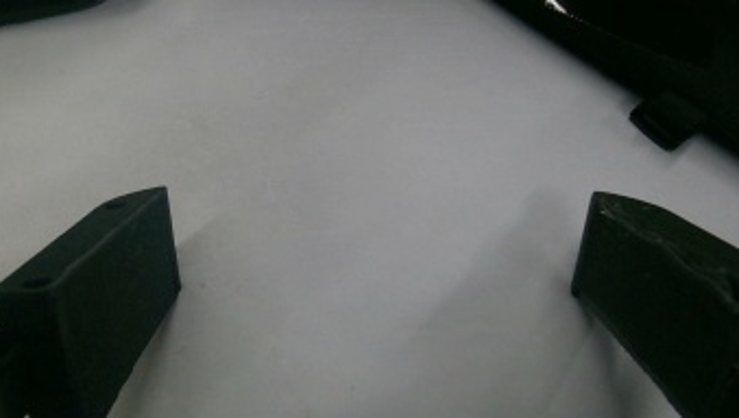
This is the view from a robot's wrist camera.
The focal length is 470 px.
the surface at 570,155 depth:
4.7 in
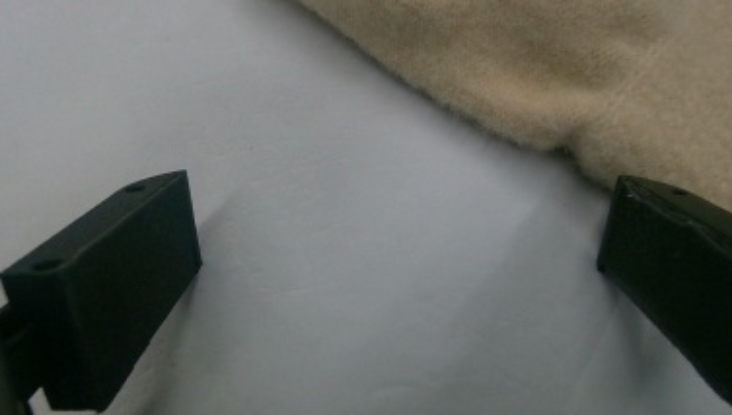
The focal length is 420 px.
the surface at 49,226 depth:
4.0 in
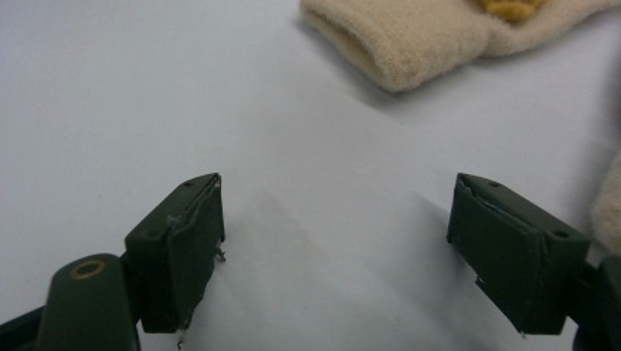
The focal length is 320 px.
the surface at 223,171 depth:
4.6 in
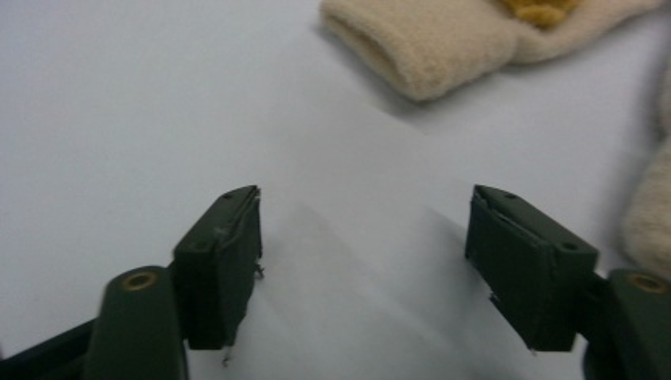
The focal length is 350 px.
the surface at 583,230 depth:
4.4 in
